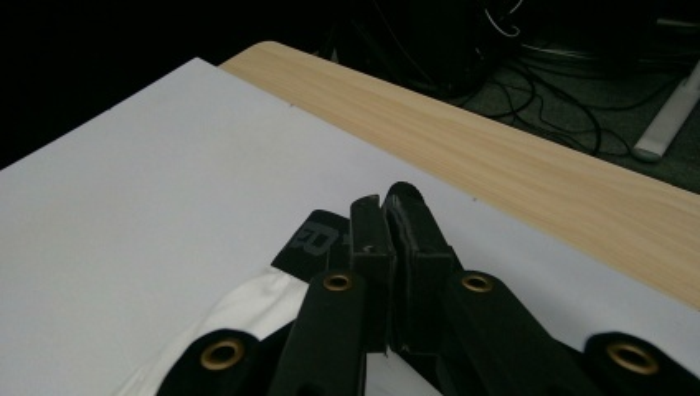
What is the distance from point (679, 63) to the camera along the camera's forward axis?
1.218 m

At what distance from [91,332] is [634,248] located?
1.124 ft

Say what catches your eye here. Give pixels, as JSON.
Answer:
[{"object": "black label", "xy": [314, 240]}]

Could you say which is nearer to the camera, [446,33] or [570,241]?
[570,241]

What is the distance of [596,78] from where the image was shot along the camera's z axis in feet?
4.267

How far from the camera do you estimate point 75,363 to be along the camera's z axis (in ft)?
0.701

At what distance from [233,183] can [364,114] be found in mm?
144

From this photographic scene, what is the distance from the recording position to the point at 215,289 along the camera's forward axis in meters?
0.227

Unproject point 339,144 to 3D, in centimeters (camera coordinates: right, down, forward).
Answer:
(-0.9, -4.5, 29.9)

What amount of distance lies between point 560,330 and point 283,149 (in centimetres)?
23.5

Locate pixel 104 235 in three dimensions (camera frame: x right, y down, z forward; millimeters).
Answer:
(-195, 30, 283)

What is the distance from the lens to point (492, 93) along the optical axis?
1362mm

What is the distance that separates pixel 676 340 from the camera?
0.537 ft

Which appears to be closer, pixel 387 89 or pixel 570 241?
pixel 570 241

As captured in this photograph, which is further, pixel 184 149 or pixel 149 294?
pixel 184 149

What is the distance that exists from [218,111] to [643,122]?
1.312 meters

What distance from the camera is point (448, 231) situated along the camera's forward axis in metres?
0.225

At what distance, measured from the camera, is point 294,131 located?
12.73 inches
